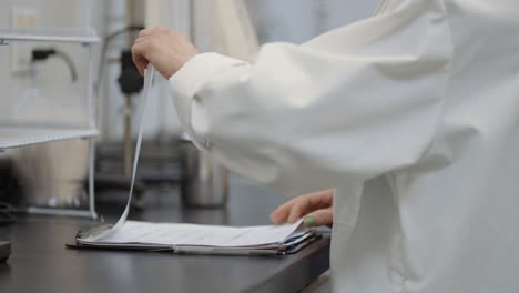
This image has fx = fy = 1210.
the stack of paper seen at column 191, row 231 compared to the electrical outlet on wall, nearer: stack of paper
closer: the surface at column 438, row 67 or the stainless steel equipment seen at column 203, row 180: surface at column 438, row 67
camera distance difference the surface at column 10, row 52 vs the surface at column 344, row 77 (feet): 2.2
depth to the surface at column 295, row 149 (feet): 4.1
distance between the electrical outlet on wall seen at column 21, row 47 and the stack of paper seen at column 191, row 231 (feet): 1.8
